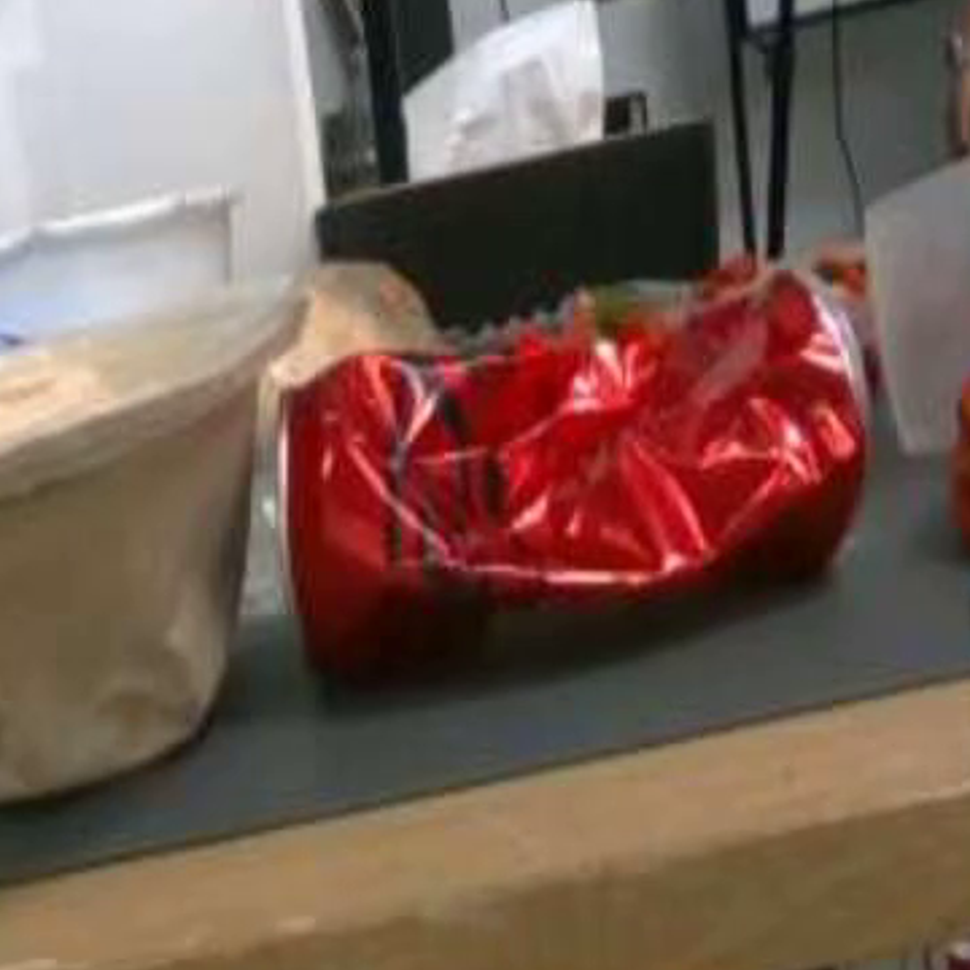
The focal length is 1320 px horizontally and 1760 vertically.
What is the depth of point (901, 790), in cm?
21.5
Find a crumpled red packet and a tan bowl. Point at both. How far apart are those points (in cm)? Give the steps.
Crumpled red packet: at (569, 472), depth ≈ 30.3 cm
Tan bowl: at (6, 551), depth ≈ 23.3 cm
Gap across the image ≈ 11.4 cm
Depth gap = 30.3 - 23.3 = 7.0 cm
Distance = √(gap across the image² + depth gap²) = √(11.4² + 7.0²) = 13.4 cm
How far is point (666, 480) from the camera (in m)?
0.28
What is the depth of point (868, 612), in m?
0.28
